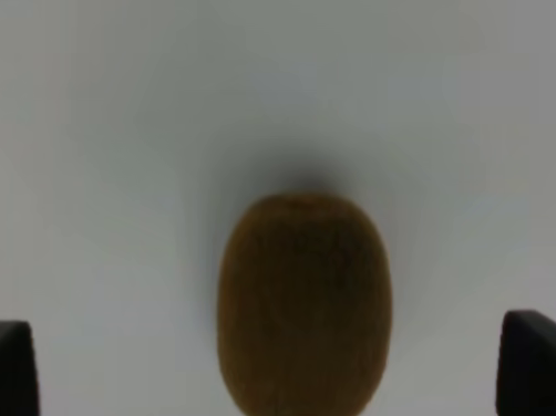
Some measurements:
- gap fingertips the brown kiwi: 3.4 inches
